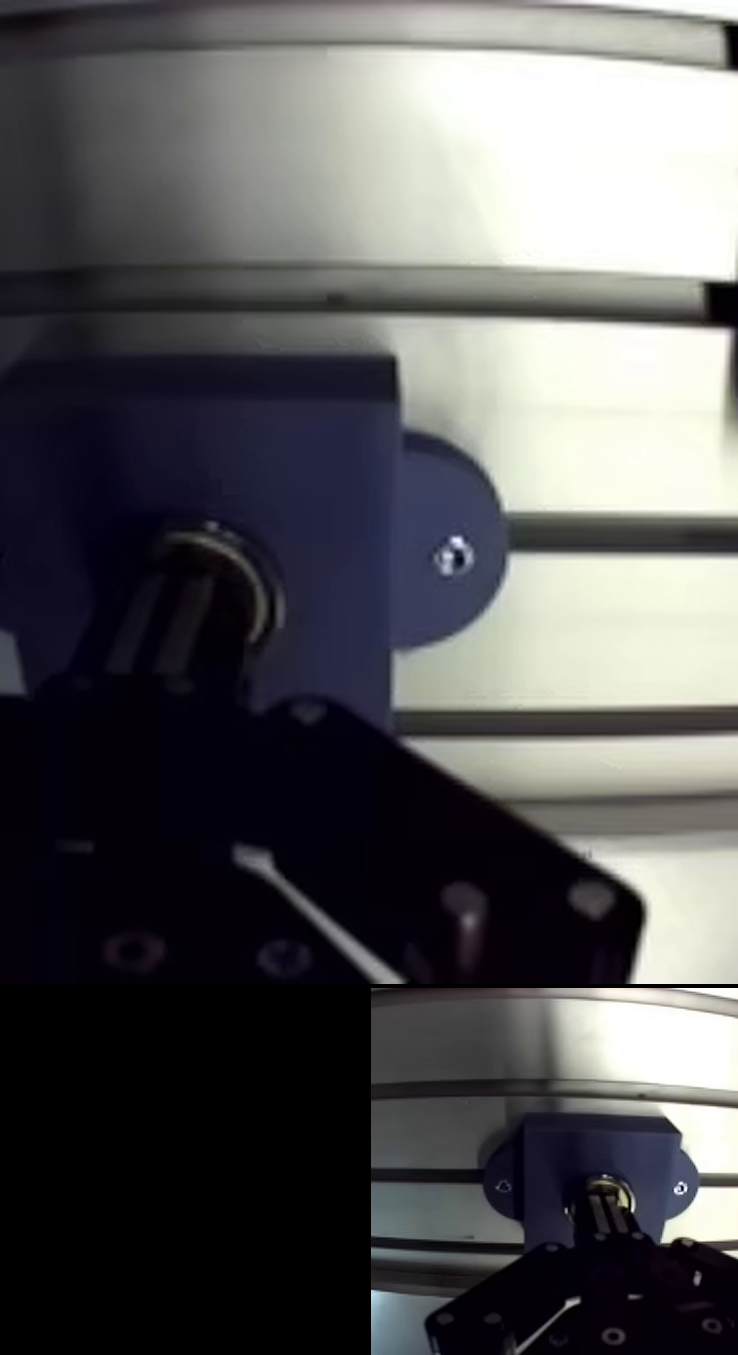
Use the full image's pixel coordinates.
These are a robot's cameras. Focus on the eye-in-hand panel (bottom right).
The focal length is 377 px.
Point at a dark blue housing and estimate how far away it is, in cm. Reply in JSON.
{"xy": [596, 1149], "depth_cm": 17.2}
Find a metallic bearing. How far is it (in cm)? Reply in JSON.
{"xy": [624, 1195], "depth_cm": 17.5}
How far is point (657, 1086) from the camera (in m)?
0.187
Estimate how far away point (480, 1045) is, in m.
0.173
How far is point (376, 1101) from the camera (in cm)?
18.6
